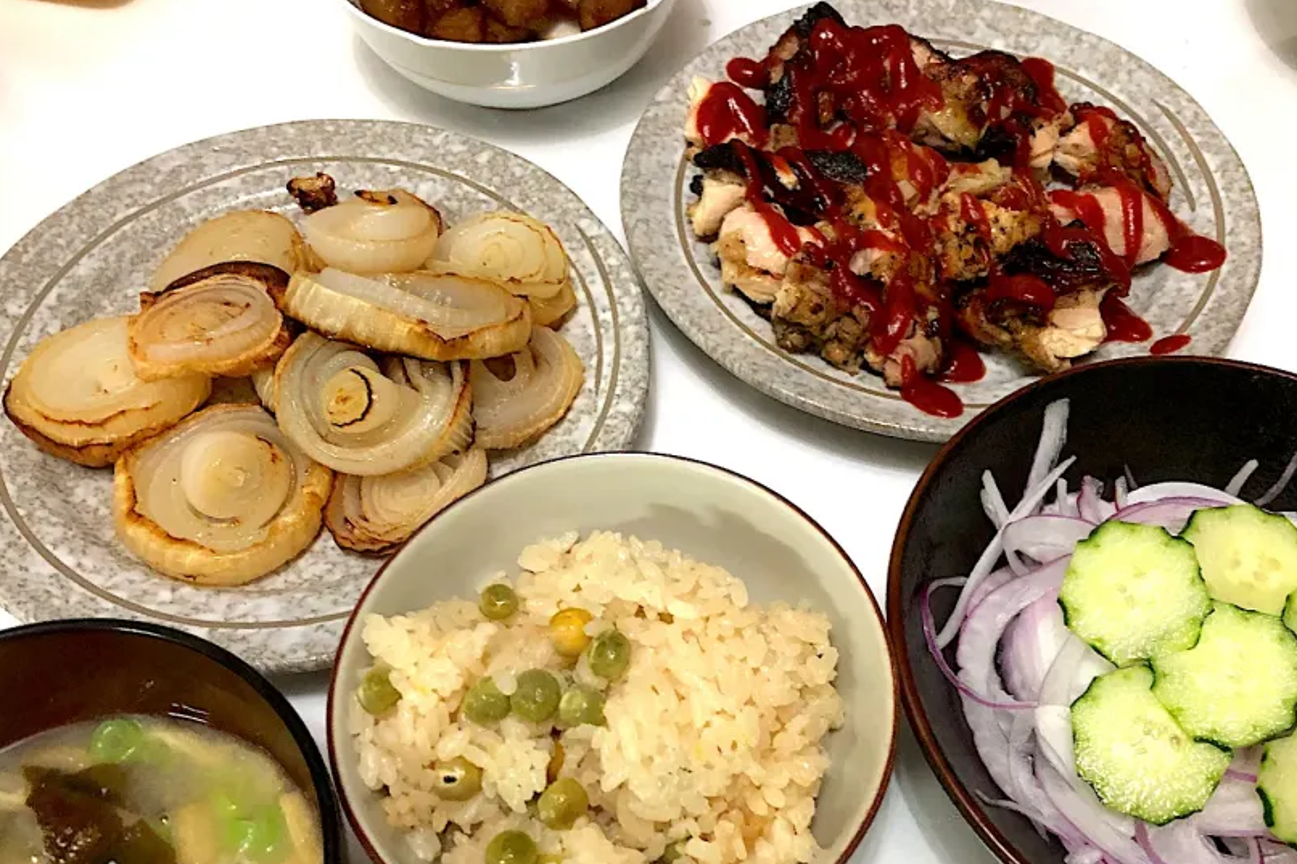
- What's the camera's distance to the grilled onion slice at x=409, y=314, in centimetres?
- 37.5 centimetres
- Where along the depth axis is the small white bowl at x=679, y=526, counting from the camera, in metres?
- 0.360 metres
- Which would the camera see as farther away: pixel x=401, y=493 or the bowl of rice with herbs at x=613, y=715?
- pixel x=401, y=493
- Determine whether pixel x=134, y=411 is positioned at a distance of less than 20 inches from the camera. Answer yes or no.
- yes
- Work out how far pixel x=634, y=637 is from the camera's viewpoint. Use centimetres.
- 32.8 centimetres
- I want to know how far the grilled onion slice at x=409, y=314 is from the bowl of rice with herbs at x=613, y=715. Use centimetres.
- 12.7 centimetres
